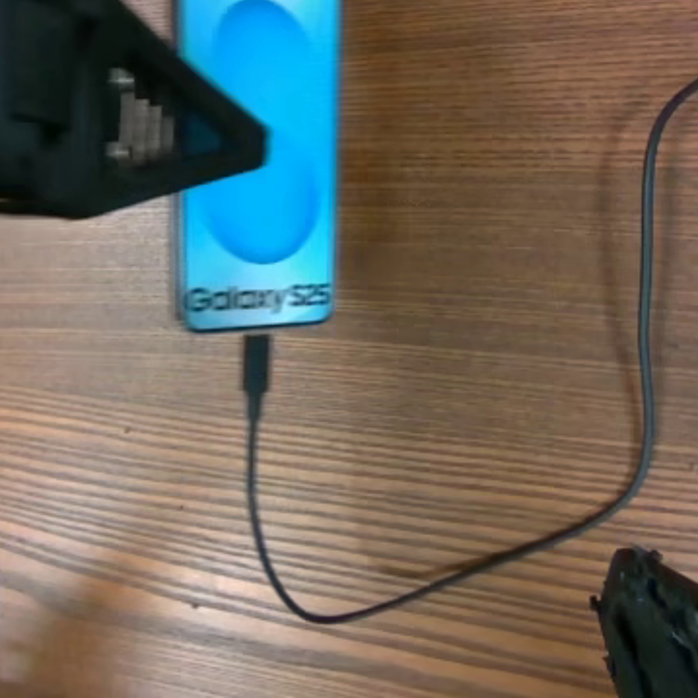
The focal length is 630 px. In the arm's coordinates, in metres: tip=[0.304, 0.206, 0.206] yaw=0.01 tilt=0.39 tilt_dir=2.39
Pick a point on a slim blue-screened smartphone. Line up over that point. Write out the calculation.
Slim blue-screened smartphone: pixel (259, 43)
Where the gripper would land: (430, 348)
Gap right in the image ≈ -0.059 m
Gap up in the image ≈ 0.122 m
Image right, in the arm's axes = (cos(yaw), sin(yaw)) = (cos(0.01), sin(0.01)) = (1.000, 0.010)
Image up, in the arm's axes = (-sin(yaw), cos(yaw)) = (-0.010, 1.000)
Move = gap right · image right + gap up · image up = -0.059 · (1.000, 0.010) + 0.122 · (-0.010, 1.000) = (-0.060, 0.121) m
Target = tip + move = (0.304, 0.206) + (-0.060, 0.121) = (0.244, 0.327) m
Distance to move = √((-0.060)² + 0.121²) = 0.135 m
Already lined up (within 0.02 m)? 0.135 ≥ 0.02, so no
